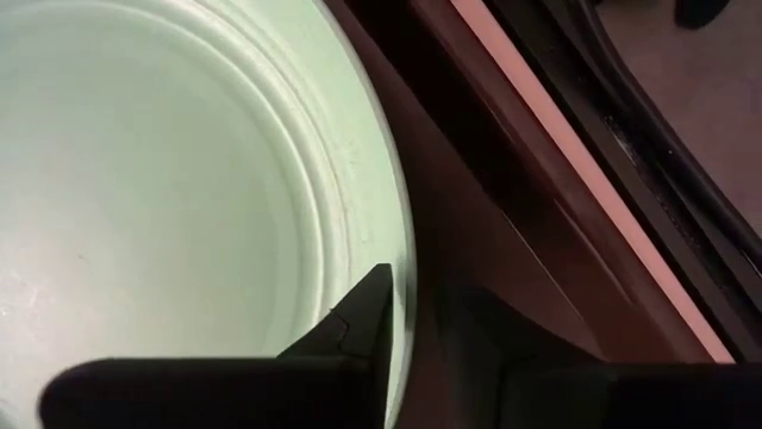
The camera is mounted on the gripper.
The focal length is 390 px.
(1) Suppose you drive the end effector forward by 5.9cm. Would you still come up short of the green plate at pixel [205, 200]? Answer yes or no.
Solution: no
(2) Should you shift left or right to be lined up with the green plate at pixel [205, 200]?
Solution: left
